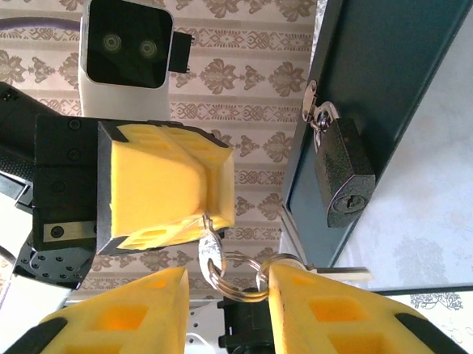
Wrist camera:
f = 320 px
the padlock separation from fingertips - 0.05 m
